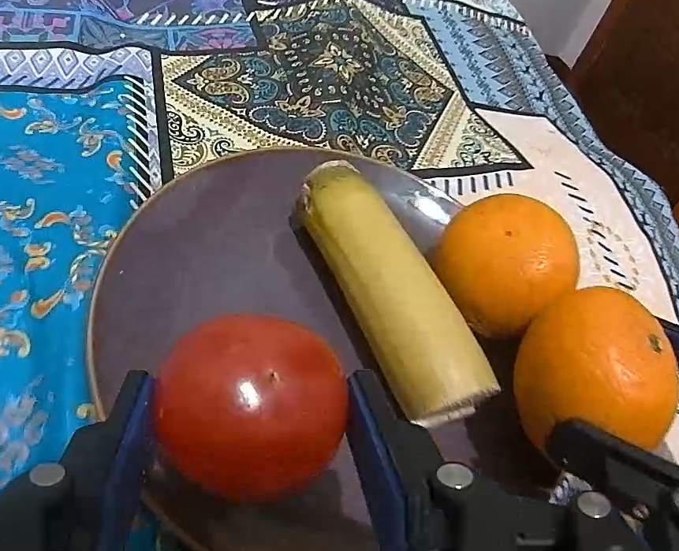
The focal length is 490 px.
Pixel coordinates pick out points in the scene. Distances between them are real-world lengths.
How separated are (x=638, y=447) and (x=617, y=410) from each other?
0.055 feet

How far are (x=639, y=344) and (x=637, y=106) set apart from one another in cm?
197.6

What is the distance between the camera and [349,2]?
330 mm

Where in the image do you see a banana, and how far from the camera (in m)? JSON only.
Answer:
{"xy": [391, 295], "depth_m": 0.172}

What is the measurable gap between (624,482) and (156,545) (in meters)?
0.134

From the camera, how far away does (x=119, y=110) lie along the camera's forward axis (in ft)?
0.713

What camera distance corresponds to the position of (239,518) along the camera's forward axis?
0.434 ft

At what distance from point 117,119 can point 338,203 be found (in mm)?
120

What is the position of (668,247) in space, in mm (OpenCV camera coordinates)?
(274, -19, 333)

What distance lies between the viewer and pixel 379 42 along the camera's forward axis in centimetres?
33.5

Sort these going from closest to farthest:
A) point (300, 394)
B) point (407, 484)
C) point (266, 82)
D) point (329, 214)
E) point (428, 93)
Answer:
point (407, 484) < point (300, 394) < point (329, 214) < point (266, 82) < point (428, 93)

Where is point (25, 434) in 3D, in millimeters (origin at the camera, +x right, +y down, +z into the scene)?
(-98, 53, 125)

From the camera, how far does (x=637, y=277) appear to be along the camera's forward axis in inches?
11.43

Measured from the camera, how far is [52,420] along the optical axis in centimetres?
12.8

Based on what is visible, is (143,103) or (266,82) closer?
(143,103)

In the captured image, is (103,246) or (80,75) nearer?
(103,246)

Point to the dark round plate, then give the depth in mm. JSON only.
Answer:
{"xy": [190, 256], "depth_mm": 178}

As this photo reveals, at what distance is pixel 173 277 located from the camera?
171mm

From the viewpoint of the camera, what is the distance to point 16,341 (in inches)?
5.46

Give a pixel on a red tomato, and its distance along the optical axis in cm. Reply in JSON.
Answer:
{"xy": [251, 406], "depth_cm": 9.7}
